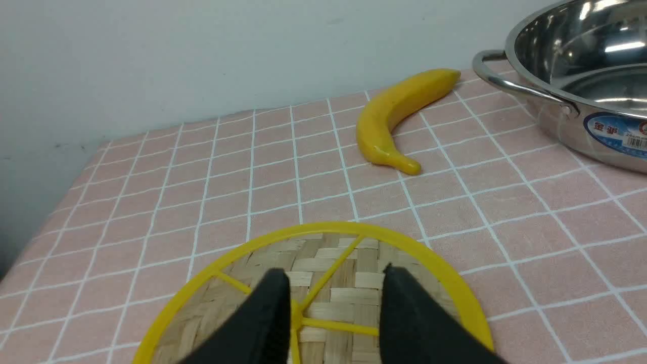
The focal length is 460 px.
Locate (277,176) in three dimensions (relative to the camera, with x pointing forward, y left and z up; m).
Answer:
(0.448, 0.047, 0.011)

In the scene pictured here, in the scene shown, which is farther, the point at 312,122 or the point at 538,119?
the point at 312,122

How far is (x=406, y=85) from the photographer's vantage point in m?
0.48

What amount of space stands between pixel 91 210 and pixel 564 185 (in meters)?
0.44

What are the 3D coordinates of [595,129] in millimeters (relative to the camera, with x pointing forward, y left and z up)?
(332, -195, 42)

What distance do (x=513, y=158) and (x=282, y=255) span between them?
0.721 ft

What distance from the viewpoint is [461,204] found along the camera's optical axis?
0.36 metres

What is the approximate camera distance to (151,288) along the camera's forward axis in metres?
0.36

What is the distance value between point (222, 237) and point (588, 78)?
393mm

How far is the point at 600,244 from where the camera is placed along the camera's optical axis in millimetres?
308

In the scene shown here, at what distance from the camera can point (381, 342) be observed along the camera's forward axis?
0.11 metres

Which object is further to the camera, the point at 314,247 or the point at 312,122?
the point at 312,122

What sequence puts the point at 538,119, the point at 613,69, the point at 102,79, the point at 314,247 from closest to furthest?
the point at 314,247 → the point at 538,119 → the point at 613,69 → the point at 102,79

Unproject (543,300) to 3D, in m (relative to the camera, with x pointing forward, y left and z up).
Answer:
(0.283, -0.135, -0.069)

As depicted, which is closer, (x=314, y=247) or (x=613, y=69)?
(x=314, y=247)

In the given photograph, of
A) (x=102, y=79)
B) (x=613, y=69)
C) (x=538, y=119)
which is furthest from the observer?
(x=102, y=79)

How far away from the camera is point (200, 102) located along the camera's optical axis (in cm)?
57.4

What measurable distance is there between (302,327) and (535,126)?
0.30 metres

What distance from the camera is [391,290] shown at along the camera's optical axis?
0.334 ft

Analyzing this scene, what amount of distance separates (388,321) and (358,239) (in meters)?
0.23

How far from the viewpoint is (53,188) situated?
2.084 ft

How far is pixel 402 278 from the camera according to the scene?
107 millimetres

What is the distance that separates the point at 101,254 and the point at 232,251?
0.14 m
